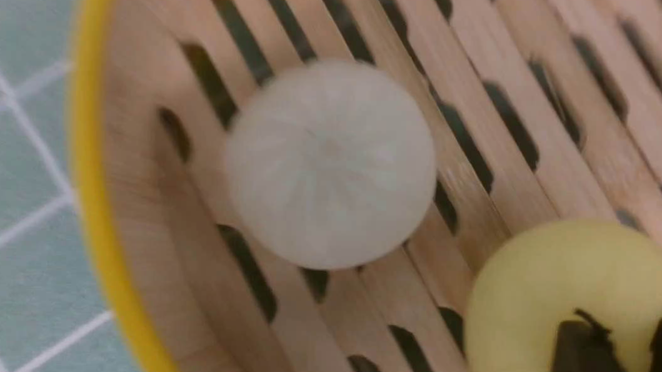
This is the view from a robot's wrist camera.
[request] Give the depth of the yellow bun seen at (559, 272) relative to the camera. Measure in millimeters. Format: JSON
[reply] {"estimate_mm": 124}
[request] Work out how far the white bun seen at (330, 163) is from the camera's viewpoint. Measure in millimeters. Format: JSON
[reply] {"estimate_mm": 126}
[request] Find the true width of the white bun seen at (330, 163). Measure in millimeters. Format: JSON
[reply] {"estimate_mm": 50}
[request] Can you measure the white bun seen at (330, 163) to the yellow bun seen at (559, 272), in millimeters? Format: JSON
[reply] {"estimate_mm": 56}
